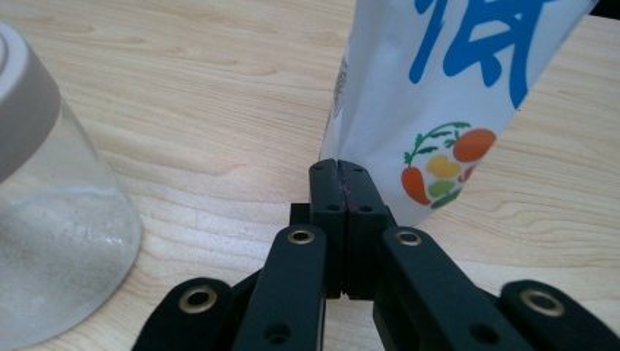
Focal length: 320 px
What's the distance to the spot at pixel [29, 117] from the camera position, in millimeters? 82 millimeters
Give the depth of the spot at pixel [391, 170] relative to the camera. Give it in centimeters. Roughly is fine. 11 centimeters
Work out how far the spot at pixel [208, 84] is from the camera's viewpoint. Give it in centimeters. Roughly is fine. 23 centimeters
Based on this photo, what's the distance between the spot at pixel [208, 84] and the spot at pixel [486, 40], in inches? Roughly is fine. 7 inches
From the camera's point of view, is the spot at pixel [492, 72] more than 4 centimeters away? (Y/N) Y
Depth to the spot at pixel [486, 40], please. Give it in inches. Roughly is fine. 4 inches
